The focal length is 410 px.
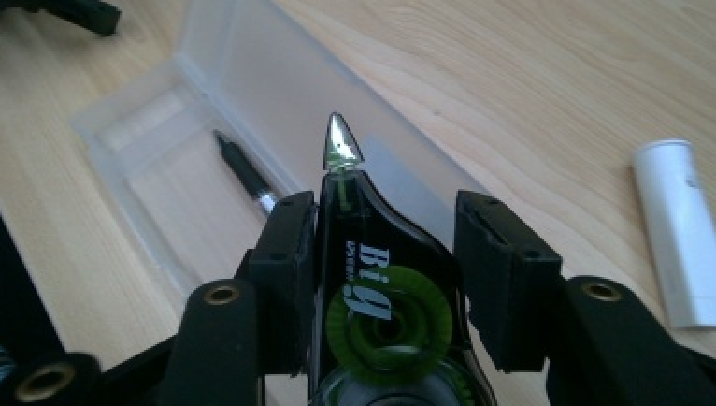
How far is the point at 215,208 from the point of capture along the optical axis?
225 mm

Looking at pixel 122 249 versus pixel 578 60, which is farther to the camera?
pixel 578 60

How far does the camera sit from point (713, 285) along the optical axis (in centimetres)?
17.8

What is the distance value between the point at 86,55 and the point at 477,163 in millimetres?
275

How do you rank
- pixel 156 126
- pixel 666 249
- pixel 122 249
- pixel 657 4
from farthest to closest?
1. pixel 657 4
2. pixel 156 126
3. pixel 122 249
4. pixel 666 249

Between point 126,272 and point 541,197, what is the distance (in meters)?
0.22

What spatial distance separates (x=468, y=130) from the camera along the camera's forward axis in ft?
0.78

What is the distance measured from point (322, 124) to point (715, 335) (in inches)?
8.70

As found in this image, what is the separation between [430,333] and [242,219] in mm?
159

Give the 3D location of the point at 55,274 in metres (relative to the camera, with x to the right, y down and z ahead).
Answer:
(-0.162, 0.038, 0.213)

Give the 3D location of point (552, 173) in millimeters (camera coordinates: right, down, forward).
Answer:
(107, -17, 225)

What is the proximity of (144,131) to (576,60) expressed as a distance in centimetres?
27.5

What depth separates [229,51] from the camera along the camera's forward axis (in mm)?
273

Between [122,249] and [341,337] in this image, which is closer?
[341,337]

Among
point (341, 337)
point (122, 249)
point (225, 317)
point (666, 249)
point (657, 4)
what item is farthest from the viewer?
point (657, 4)

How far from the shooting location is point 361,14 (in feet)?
0.92

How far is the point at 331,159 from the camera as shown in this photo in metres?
0.10

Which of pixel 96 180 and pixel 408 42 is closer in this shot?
pixel 96 180

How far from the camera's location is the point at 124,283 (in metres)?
0.21

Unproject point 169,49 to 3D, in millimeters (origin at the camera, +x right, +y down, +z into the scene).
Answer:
(-132, -107, 278)

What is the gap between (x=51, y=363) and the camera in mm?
56

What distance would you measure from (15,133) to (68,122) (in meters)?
0.03

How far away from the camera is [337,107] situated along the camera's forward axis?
0.817ft
